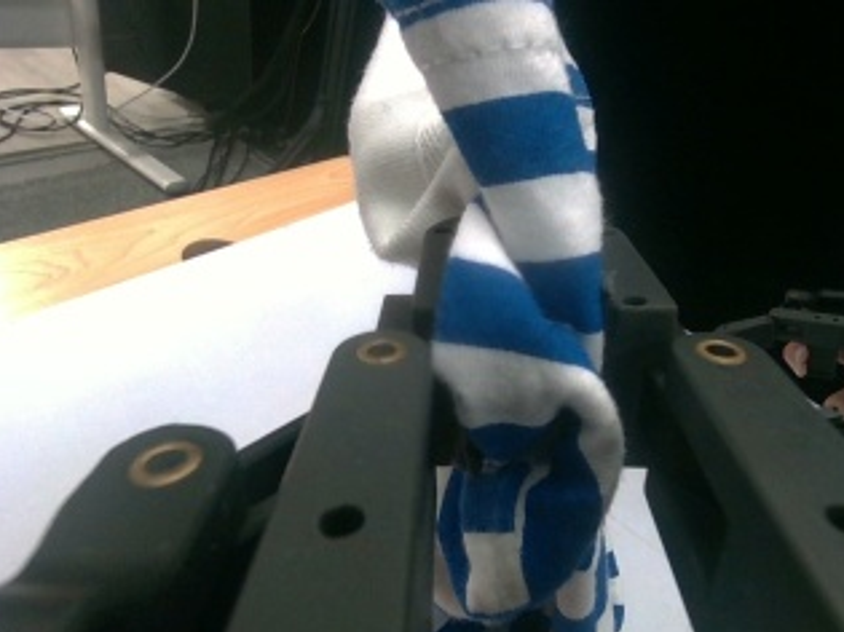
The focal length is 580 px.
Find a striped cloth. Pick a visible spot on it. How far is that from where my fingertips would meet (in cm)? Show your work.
Where the fingertips would meet: pixel (505, 296), depth ~ 10.8 cm
Striped cloth: pixel (523, 555), depth ~ 8.6 cm
Forward = object depth - fingertip depth = 8.6 - 10.8 = -2.2 cm
Right of the fingertips ~ 0.2 cm
Down from the fingertips ~ 3.9 cm
Straight-line distance = sqrt(forward**2 + right**2 + down**2) = sqrt((-2.2)**2 + 0.2**2 + 3.9**2) = 4.5 cm
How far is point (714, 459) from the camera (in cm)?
6.7
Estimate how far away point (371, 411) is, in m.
0.07
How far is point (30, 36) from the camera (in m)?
1.50
